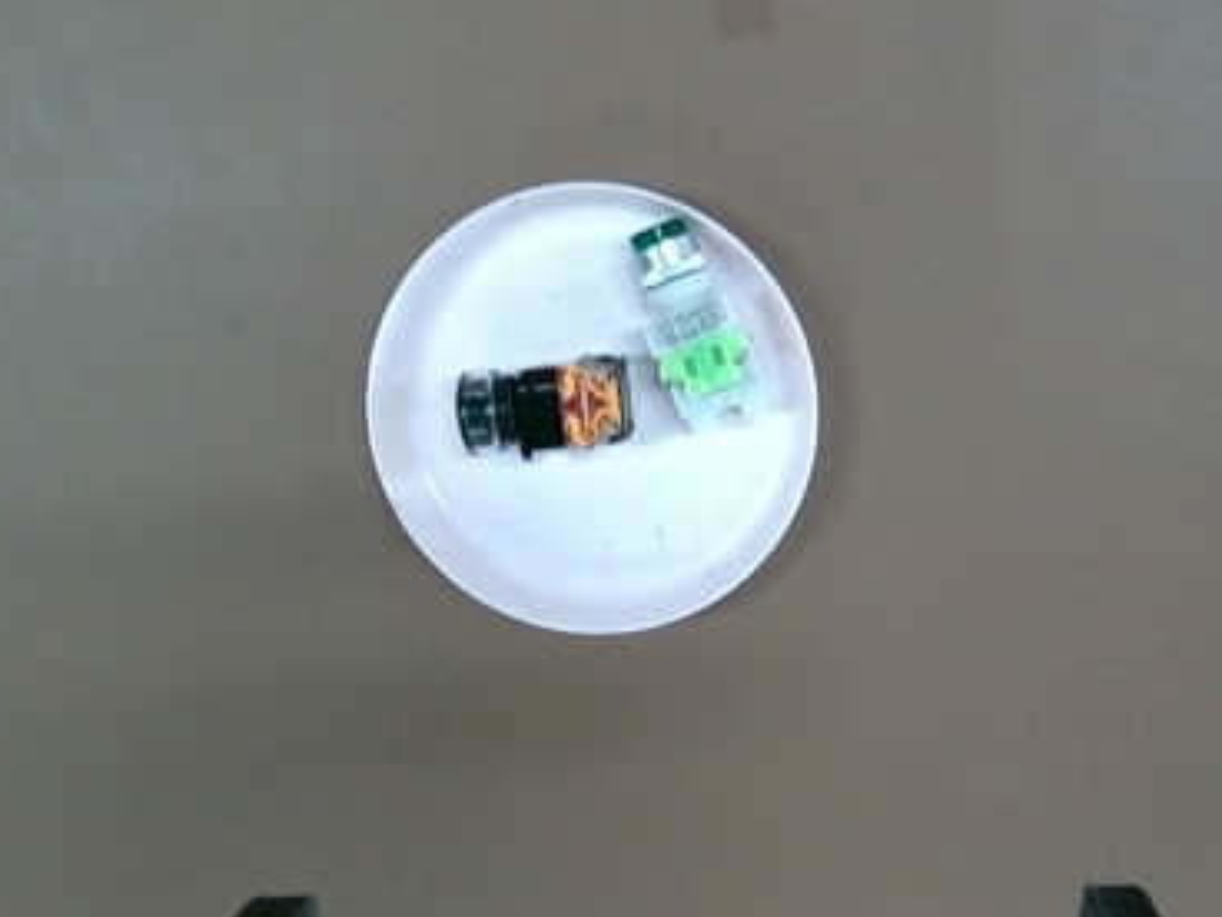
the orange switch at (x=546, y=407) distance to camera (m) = 0.511
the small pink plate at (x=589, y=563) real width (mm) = 186
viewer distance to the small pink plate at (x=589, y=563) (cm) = 54.7
